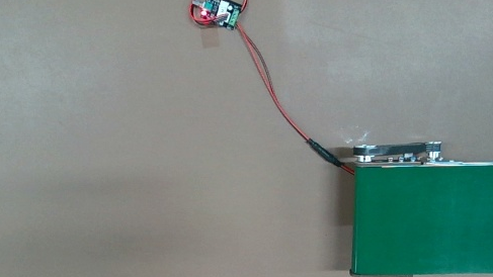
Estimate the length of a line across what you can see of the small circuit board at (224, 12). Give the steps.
True size ≈ 5.0 cm
Endpoints: (202, 3), (237, 18)
Size in pixels = √((237 − 202)² + (18 − 3)²) = 38 px
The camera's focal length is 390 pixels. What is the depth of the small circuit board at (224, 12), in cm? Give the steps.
Depth = focal length × true size / size in pixels = 390 × 5.0 / 38 = 51.3 cm
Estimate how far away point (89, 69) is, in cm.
56.0
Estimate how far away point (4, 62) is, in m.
0.56
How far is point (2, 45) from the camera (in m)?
0.56
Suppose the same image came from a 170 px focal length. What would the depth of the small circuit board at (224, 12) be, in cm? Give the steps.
Depth = focal length × true size / size in pixels = 170 × 5.0 / 38 = 22.4 cm
